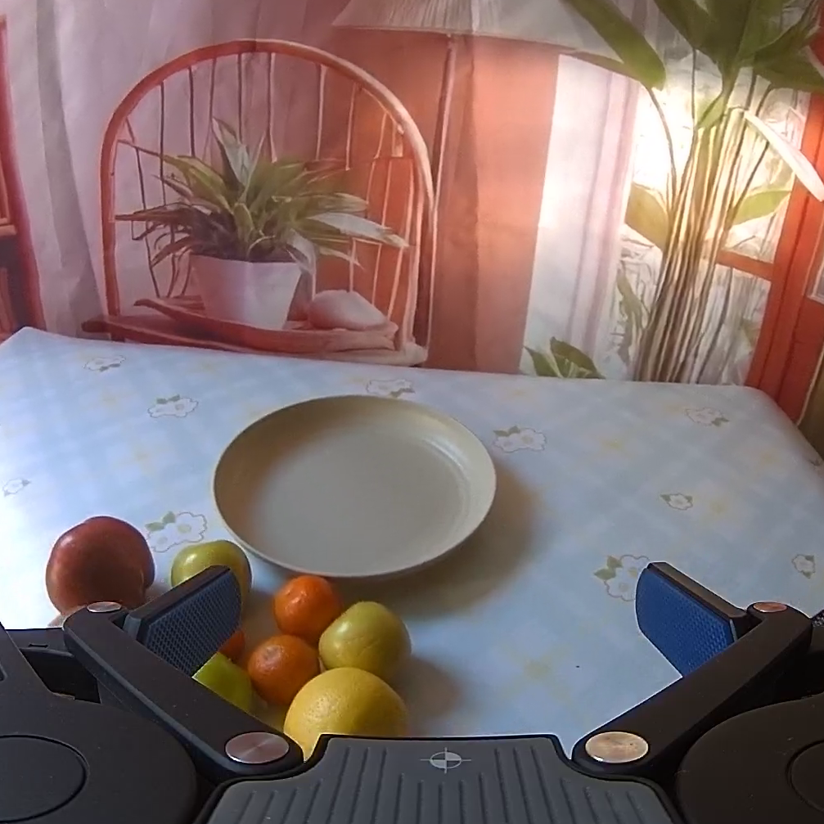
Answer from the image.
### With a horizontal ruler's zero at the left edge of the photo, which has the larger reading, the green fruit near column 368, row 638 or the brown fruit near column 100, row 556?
the green fruit

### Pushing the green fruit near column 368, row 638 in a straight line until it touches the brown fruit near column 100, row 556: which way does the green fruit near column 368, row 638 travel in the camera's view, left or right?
left

